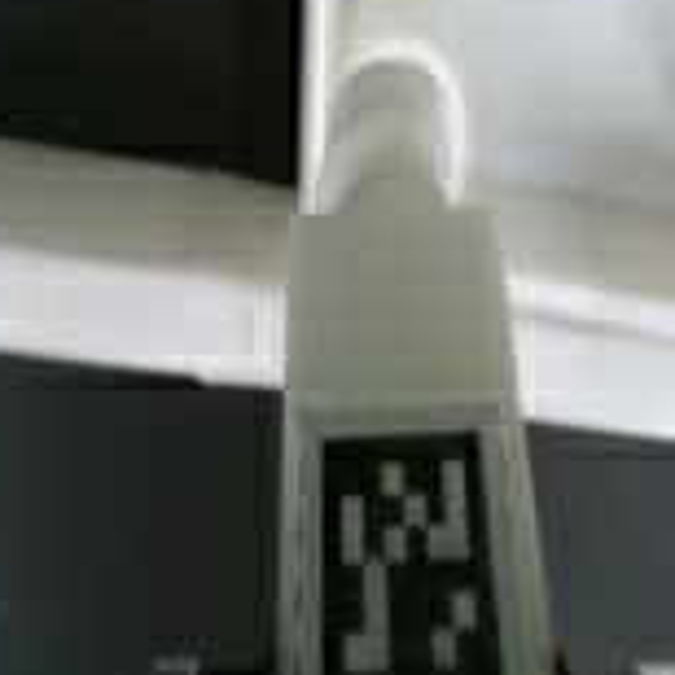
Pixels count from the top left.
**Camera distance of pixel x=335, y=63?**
approximately 18.1 cm

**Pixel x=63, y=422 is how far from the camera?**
approximately 25.6 cm

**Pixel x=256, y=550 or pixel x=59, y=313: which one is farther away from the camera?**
pixel x=256, y=550

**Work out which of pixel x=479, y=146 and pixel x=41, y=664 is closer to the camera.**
pixel x=479, y=146

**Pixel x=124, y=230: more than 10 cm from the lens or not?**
yes

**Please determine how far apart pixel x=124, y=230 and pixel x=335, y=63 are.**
approximately 6.7 cm

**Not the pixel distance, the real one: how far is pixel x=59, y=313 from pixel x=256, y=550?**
approximately 10.7 cm

